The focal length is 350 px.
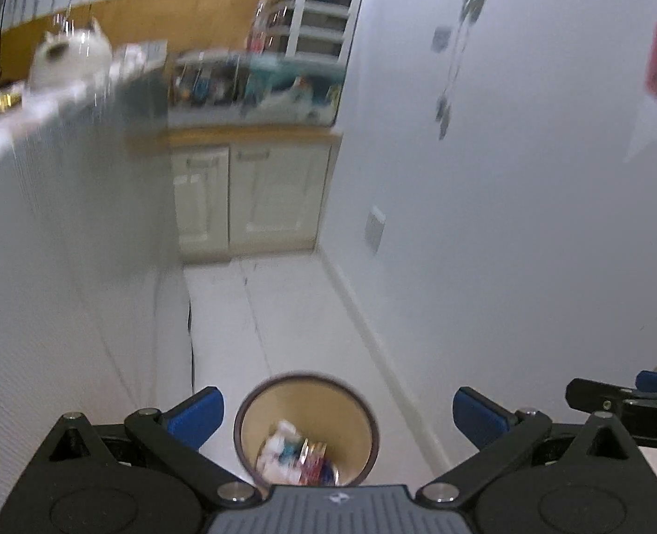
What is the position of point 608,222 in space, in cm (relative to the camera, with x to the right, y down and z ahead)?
(36.2, -7.2, 34.2)

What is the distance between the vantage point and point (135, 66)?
42.8 cm

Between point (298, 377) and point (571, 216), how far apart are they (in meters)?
0.532

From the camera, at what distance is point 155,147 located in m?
0.624

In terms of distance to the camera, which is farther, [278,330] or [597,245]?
[278,330]

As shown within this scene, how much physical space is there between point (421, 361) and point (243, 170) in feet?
2.603

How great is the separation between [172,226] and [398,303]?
64.2cm

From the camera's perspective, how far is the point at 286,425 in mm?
649

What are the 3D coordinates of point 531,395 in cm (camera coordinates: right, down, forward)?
(33.7, 20.5, 47.6)

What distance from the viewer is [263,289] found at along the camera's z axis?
1.184 metres

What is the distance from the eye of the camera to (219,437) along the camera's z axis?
72.3cm

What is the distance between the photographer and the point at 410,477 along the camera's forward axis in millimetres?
706

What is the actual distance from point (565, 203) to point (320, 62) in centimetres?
87.3

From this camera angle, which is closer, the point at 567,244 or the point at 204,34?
the point at 567,244

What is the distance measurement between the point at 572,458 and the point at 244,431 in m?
0.582

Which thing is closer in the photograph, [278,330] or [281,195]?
[278,330]

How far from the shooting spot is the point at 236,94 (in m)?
1.105

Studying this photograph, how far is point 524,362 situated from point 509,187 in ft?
0.957

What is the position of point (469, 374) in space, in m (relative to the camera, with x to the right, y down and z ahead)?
(0.282, 0.209, 0.627)

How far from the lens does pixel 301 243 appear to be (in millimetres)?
1357

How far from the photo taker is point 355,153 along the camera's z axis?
1028 mm

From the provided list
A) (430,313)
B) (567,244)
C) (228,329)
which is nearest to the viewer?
(567,244)

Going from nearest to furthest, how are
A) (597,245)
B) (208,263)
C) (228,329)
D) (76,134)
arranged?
(76,134) → (597,245) → (228,329) → (208,263)
